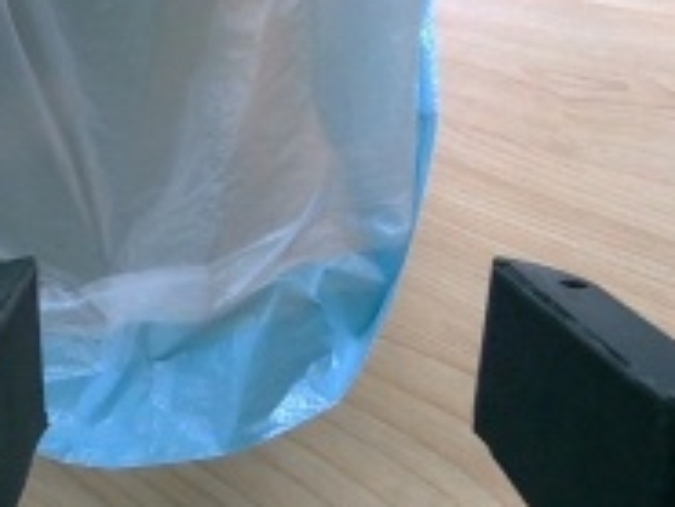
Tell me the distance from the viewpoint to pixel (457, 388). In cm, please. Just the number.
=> 20.1
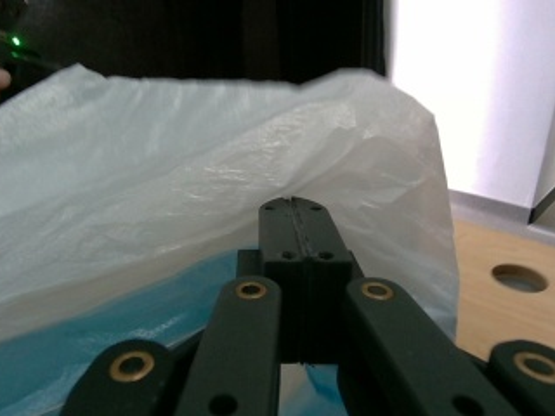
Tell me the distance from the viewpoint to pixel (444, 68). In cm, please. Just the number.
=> 165.5
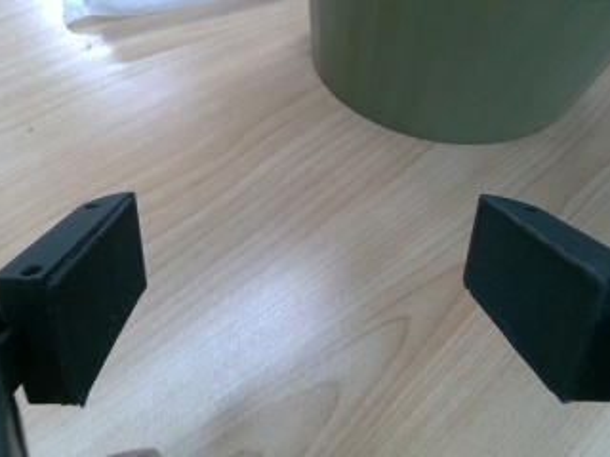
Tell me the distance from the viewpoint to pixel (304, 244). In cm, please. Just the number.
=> 18.7
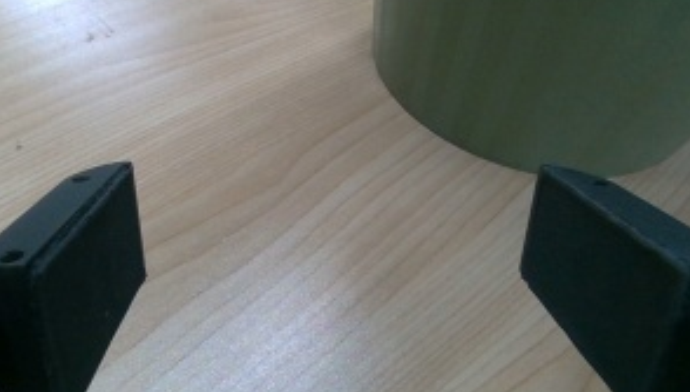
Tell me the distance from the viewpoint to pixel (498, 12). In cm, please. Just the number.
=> 17.9
